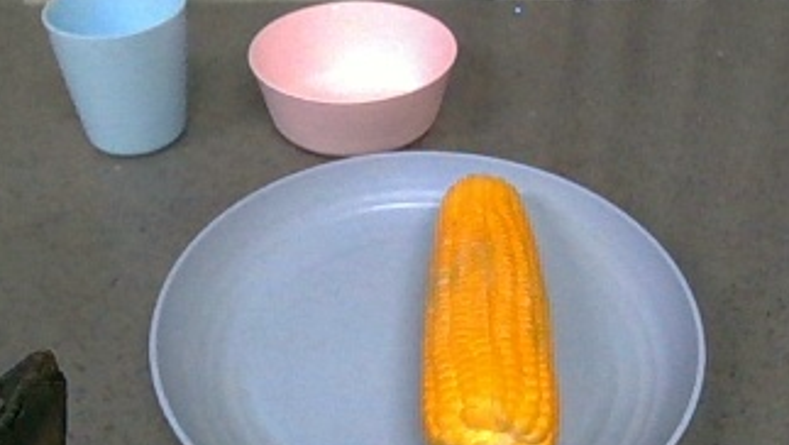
### Seen from the camera, would moving leftward make the gripper's sideways miss of the cup worse?
no

### Would a gripper entering from the right border of the photo reach the cup sooner than one entering from the left border?
no

